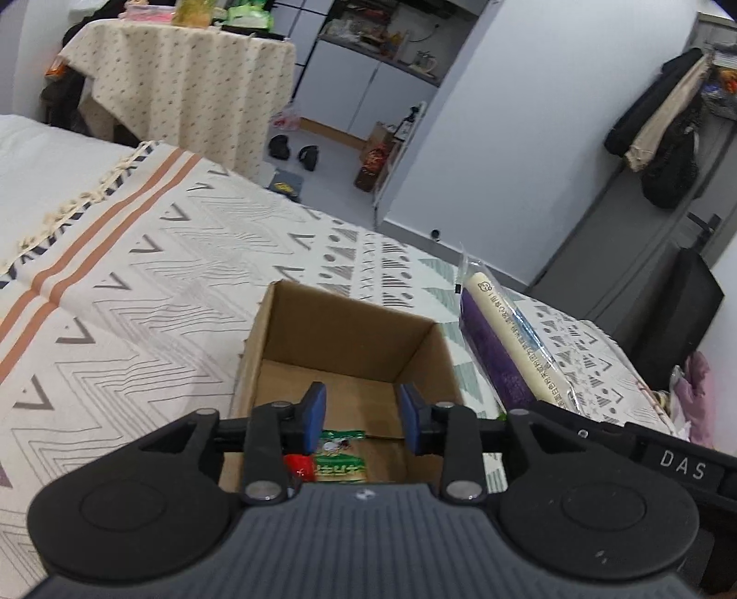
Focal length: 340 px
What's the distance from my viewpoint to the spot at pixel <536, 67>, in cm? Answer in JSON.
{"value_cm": 102.8}

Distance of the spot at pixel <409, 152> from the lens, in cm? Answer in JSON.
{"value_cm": 148.3}

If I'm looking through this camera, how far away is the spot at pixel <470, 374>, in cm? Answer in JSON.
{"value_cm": 44.1}

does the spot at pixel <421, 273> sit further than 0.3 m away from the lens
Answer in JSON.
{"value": true}

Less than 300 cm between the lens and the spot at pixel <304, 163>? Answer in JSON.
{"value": true}

